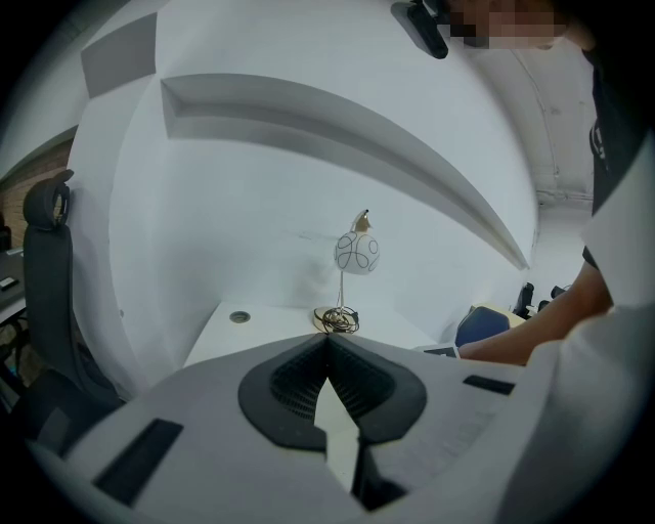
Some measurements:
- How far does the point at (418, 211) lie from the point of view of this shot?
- Approximately 64.4 cm.
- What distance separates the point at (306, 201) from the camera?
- Looks like 50.4 cm.
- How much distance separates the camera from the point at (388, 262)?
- The depth is 66.2 cm.
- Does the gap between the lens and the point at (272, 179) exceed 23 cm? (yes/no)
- yes
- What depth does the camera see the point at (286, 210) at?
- It's roughly 49.3 cm from the lens.
